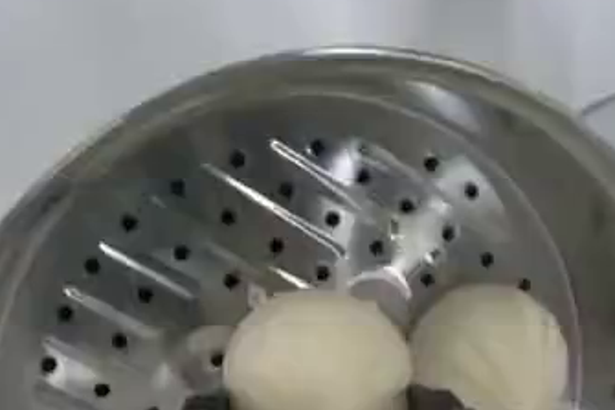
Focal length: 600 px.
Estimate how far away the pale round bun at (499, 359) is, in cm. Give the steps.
True size ≈ 6.5 cm
Edge pixels: (431, 307), (557, 403)
Apparent size = sqrt((557 - 431)^2 + (403 - 307)^2) = 158 px
Depth = focal length * true size / apparent size = 600 * 6.5 / 158 = 24.7 cm
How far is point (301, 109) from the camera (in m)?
0.254
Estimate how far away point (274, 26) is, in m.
0.401
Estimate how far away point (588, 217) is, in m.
0.250
